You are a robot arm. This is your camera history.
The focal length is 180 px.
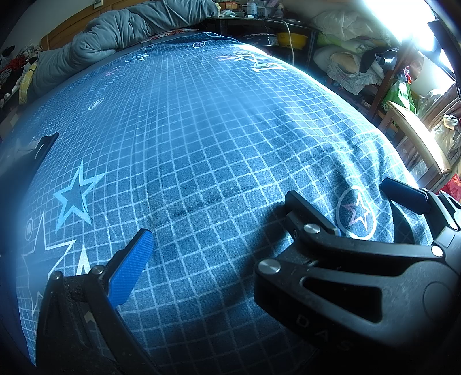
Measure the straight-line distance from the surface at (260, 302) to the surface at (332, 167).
12.7 centimetres.
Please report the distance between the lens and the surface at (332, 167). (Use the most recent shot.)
13.7 centimetres.
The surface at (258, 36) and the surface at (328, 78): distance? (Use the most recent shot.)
64.3 centimetres.
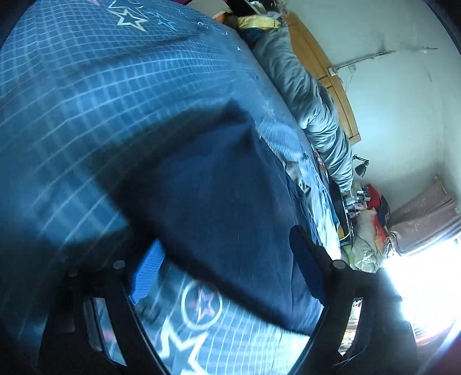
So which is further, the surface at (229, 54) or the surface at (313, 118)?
The surface at (313, 118).
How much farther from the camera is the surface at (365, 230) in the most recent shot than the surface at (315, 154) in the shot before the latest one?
131.3 centimetres.
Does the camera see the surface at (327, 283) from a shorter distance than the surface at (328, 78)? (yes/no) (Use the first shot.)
Yes.
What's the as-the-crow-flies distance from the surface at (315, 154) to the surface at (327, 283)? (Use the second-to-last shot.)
12.4 centimetres.
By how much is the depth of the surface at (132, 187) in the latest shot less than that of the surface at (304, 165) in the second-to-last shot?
4.4 centimetres.
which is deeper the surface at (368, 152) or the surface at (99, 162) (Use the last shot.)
The surface at (368, 152).
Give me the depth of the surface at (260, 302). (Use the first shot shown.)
6.5 centimetres.
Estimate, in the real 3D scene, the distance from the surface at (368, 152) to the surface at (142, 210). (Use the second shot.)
235.4 centimetres.
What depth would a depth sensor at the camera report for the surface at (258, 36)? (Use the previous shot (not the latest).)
81.8 centimetres.
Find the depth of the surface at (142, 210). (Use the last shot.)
9.7 centimetres.
